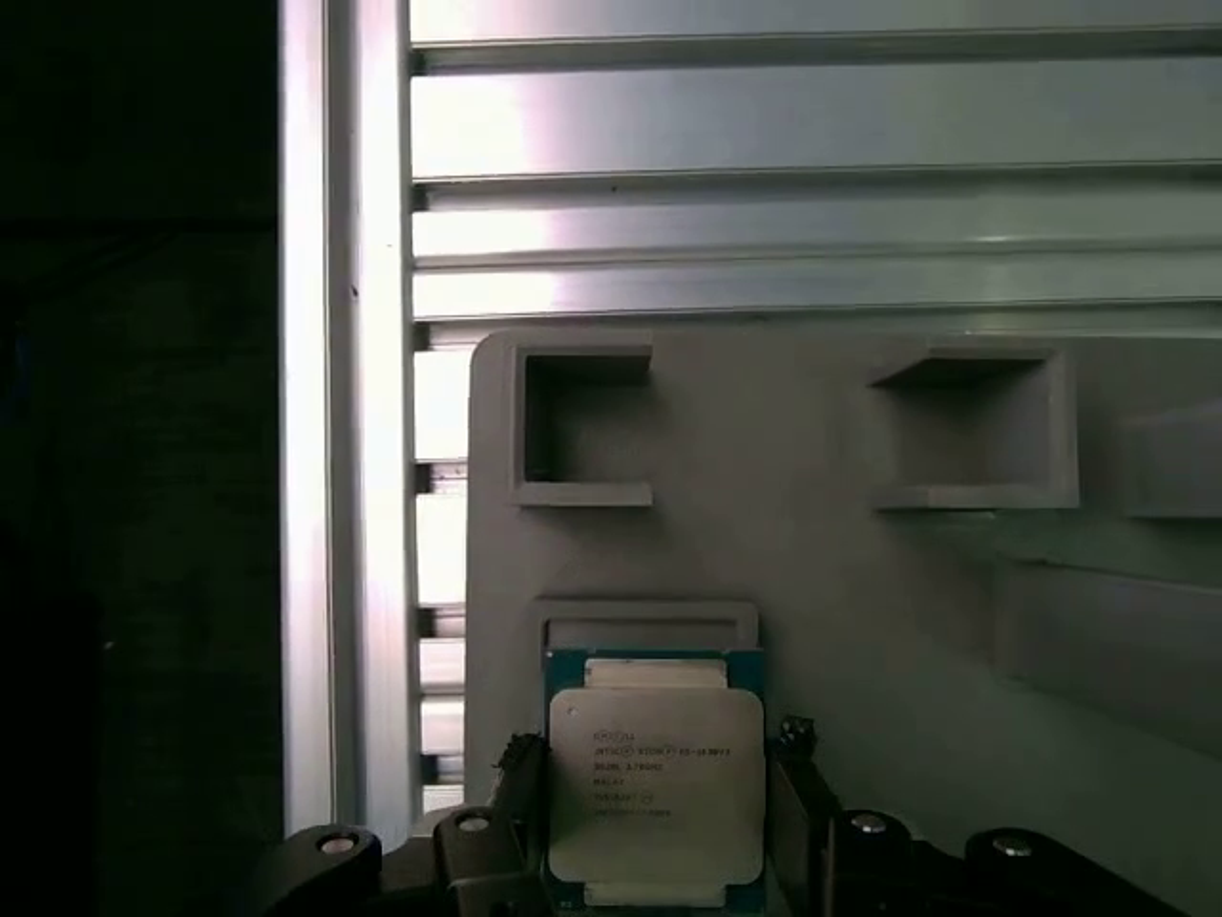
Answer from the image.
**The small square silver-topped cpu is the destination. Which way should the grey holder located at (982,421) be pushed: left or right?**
left

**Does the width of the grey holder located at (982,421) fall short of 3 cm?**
no

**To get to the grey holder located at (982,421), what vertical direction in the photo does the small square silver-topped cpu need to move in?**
up

